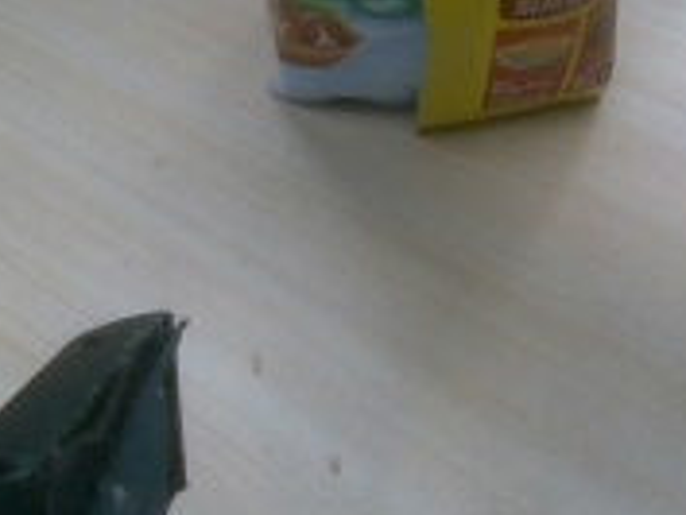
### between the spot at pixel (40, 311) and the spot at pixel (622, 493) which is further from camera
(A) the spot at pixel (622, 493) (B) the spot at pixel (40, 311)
B

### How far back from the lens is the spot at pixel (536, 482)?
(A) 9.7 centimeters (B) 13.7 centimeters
B

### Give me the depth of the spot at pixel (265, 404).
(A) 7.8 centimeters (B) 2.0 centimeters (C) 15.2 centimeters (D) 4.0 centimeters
C

